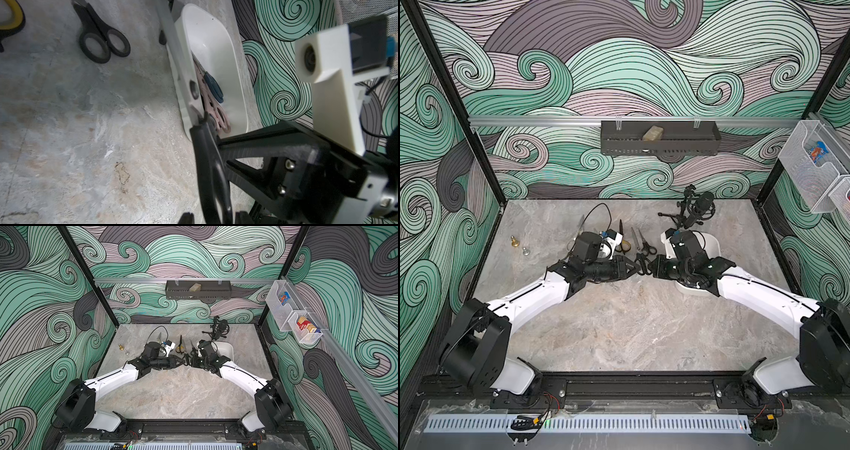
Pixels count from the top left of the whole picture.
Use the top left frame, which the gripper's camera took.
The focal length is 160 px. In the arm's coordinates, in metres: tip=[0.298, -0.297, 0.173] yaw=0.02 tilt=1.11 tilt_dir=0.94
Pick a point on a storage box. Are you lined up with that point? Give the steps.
Storage box: at (211, 32)
Where the gripper would land, going straight down: (215, 219)
Gap right in the picture ≈ 0.125 m, ignoring height (the point only appears left of the landing spot because of the viewpoint)
Gap up in the picture ≈ 0.317 m
Picture right, in the arm's axes = (cos(yaw), sin(yaw)) = (cos(0.02), sin(0.02)) = (1.000, 0.020)
Picture up, in the arm's axes = (-sin(yaw), cos(yaw)) = (-0.020, 1.000)
Move = gap right · picture right + gap up · picture up = 0.125 · (1.000, 0.020) + 0.317 · (-0.020, 1.000) = (0.119, 0.320) m
Goal = tip + move = (0.298, -0.297) + (0.119, 0.320) = (0.417, 0.023) m
Distance to move = √(0.119² + 0.320²) = 0.341 m
Lined up (within 0.02 m)? 0.341 ≥ 0.02, so no
